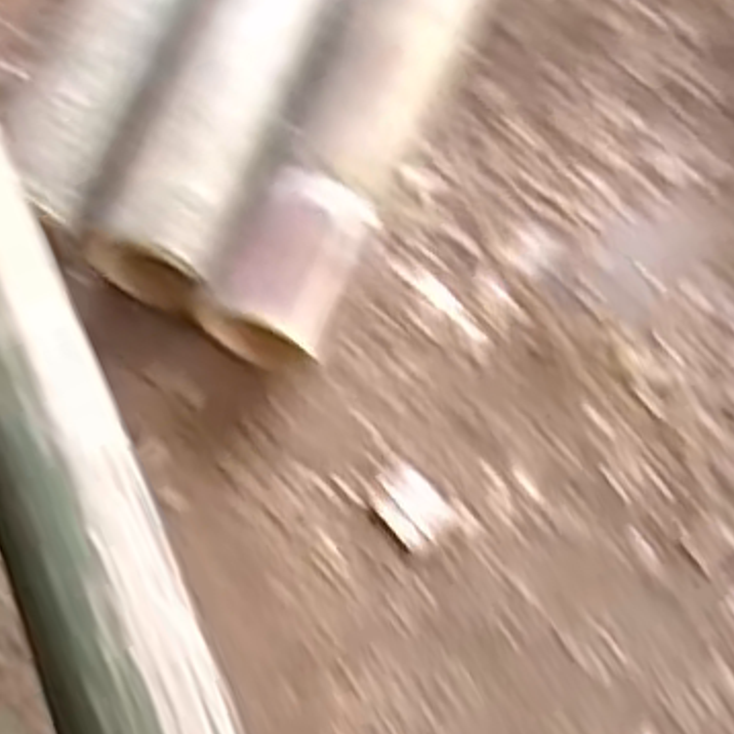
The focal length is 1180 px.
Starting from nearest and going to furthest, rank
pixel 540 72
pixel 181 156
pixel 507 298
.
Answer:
pixel 181 156 → pixel 507 298 → pixel 540 72

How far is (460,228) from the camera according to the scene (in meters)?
0.762

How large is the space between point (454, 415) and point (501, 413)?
2.8 centimetres

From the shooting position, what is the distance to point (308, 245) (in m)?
0.666

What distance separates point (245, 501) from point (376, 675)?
11.7 cm

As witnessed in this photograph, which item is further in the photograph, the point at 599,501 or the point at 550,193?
the point at 550,193

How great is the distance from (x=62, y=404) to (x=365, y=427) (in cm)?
20.4

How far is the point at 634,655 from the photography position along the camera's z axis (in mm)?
674

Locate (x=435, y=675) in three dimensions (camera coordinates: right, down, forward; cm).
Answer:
(3.5, 16.3, 66.0)

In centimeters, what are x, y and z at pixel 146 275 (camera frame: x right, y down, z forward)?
(-13.0, -5.4, 68.4)

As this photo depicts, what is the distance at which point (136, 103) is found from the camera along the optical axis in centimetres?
69.9

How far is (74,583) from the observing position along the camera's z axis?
0.518m

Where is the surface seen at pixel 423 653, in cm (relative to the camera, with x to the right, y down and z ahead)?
(2.9, 15.3, 66.4)

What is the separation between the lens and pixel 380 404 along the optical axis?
2.325ft

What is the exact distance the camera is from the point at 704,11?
85.7cm

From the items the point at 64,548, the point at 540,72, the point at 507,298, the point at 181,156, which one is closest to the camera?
the point at 64,548

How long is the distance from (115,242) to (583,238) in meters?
0.296

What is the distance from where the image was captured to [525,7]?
830 millimetres

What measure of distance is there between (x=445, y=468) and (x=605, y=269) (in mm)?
162

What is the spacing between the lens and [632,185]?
0.786m

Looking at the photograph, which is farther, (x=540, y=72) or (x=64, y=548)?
(x=540, y=72)

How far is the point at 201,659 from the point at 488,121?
0.429 metres

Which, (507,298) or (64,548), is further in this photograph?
(507,298)
